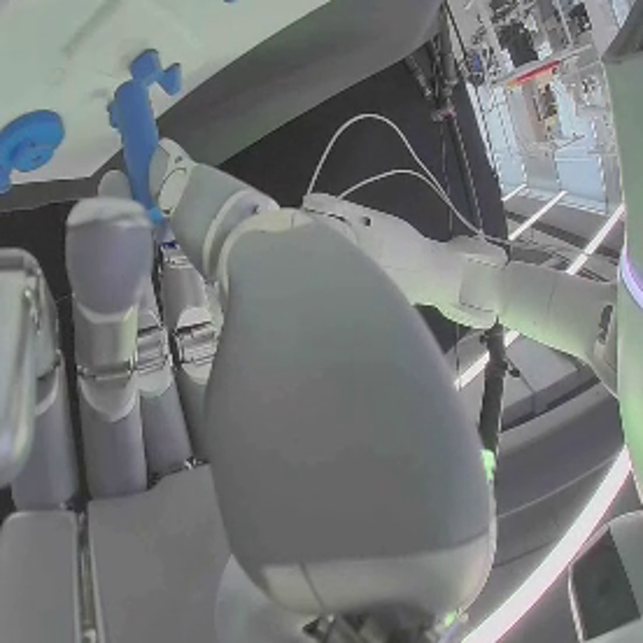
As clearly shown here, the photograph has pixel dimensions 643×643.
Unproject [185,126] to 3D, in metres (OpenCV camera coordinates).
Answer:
(-0.185, -0.218, 0.375)

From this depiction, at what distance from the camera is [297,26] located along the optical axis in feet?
0.90

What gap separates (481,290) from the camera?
449 mm

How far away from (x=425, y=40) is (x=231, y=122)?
432 mm

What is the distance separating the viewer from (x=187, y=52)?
0.21 meters

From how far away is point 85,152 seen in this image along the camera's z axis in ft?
0.86

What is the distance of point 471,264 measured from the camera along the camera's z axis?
1.484 ft

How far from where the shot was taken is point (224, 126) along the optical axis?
47.2 centimetres

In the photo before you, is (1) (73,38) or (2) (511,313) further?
(2) (511,313)

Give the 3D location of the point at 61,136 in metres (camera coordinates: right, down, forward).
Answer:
(-0.212, -0.121, 0.181)

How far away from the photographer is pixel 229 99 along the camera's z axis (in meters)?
0.38

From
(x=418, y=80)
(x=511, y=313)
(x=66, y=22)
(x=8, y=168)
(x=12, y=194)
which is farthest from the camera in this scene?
(x=418, y=80)

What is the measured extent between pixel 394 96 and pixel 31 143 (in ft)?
2.37

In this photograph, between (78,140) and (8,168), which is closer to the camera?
(8,168)

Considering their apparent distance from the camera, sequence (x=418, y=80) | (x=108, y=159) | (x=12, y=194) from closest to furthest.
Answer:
(x=12, y=194)
(x=108, y=159)
(x=418, y=80)

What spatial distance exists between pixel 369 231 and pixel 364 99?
17.41 inches

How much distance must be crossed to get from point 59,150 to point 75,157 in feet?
0.13

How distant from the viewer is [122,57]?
0.16m

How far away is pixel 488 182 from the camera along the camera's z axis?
1.19 meters

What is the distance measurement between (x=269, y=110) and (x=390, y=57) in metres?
0.27

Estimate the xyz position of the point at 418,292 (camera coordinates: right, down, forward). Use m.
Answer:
(0.132, -0.029, 0.426)

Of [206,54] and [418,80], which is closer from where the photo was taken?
[206,54]

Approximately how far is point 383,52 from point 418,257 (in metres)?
0.33
